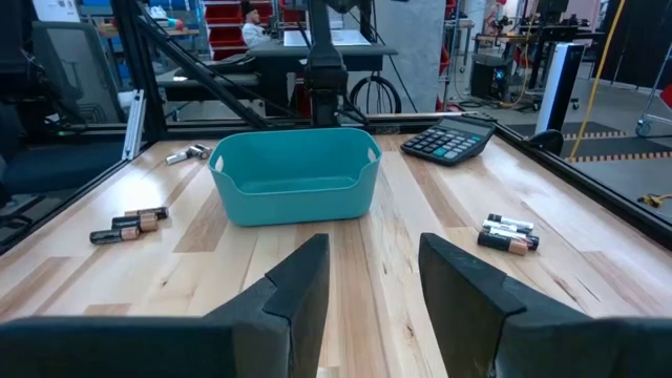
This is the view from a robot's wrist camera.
Side offset from my fingertips to the copper-tipped battery at (106, 236) (millimeters)?
left 276mm
Check: the dark copper-ended battery at (143, 221) lies to the left of the end effector?
yep
How much more must the gripper move forward for its fingers to be level with the copper-tipped battery at (106, 236) (millimeters)?
247mm
How much does the wrist need to advance for the fingertips to be even with the dark copper-ended battery at (143, 221) (millimeters)?
277mm
